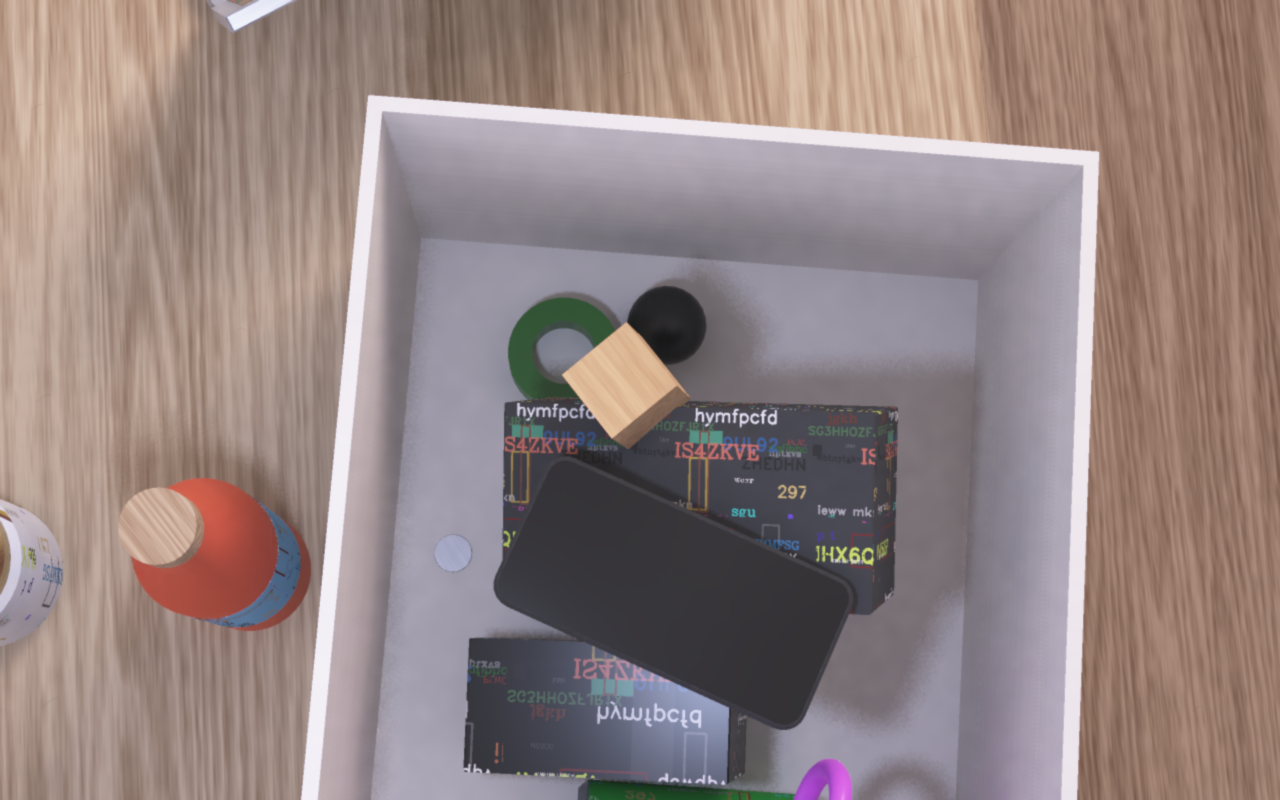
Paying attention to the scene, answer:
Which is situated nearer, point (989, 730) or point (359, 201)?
point (359, 201)

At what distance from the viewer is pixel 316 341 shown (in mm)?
1027

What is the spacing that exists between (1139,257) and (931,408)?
93.3cm

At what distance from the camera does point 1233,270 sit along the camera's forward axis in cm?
189.5

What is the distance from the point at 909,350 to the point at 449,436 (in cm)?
23.9

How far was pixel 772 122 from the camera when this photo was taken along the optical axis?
105.3 cm

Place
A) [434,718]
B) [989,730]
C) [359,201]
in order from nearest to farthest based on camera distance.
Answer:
[359,201], [989,730], [434,718]

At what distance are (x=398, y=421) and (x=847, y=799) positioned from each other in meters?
0.295

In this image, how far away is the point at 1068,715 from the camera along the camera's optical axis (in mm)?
790

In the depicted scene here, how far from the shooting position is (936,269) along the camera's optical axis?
1.024 meters

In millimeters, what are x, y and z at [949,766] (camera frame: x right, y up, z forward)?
(154, -182, 1000)

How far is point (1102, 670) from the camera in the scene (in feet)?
6.007

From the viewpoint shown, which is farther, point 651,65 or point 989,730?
point 651,65

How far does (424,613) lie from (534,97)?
0.897 ft

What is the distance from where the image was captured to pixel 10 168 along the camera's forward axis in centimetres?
103.6

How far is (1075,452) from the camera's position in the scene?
807 millimetres

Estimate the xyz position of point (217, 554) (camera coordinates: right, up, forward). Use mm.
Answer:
(-174, -64, 830)

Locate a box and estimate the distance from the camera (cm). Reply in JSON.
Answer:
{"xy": [591, 717], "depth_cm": 91.7}
